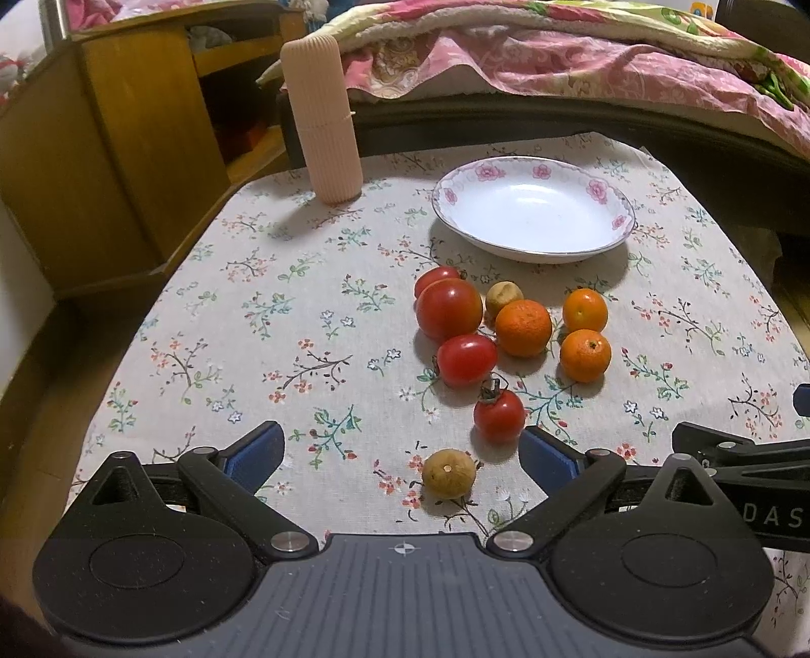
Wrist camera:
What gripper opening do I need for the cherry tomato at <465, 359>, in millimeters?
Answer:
Roughly 34 mm.
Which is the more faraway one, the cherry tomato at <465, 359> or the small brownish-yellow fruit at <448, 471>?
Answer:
It would be the cherry tomato.
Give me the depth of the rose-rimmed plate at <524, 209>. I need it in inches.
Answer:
I'd estimate 12.8 in.
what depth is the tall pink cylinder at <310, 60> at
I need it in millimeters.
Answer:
Depth: 267 mm.
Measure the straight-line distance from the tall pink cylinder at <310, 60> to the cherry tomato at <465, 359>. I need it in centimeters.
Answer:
Roughly 29.8 cm.
